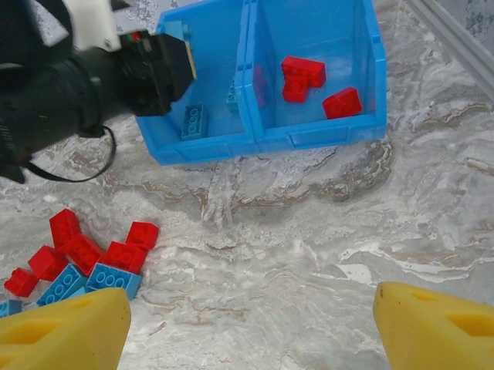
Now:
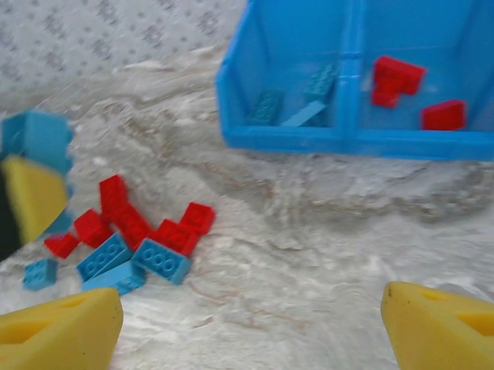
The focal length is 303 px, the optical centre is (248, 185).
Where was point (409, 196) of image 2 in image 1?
[323, 181]
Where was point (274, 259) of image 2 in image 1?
[213, 259]
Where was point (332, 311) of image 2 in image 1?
[266, 296]
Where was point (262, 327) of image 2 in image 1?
[208, 322]
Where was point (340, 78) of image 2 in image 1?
[236, 88]
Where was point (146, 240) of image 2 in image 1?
[97, 264]
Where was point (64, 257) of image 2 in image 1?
[26, 296]
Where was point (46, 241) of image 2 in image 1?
[6, 284]
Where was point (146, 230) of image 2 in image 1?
[97, 255]
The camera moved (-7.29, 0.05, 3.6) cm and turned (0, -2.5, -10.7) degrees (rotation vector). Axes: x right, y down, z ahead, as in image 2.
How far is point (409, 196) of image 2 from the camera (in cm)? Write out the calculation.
In image 1: (323, 181)
Lens distortion: small
Corrected for the turn = (323, 181) rotated by (0, 2.5, 10.7) degrees = (337, 196)
Shift in x = 337 - 409 = -72 px
Pixels from centre = 337 - 248 = 89 px
Depth = (focal length * move right - pixels from centre * move ahead) / shift = (303 * (-7.29) - 89 * 3.6) / (-72) = (-2208.87 - 320.4) / (-72) = -2529.27 / (-72) = 35.1 cm
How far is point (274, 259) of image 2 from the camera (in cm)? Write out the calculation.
In image 1: (213, 259)
Lens distortion: small
Corrected for the turn = (213, 259) rotated by (0, 2.5, 10.7) degrees = (213, 252)
Shift in x = 213 - 274 = -61 px
Pixels from centre = 213 - 248 = -35 px
Depth = (focal length * move right - pixels from centre * move ahead) / shift = (303 * (-7.29) - (-35) * 3.6) / (-61) = (-2208.87 - (-126)) / (-61) = -2082.87 / (-61) = 34.1 cm
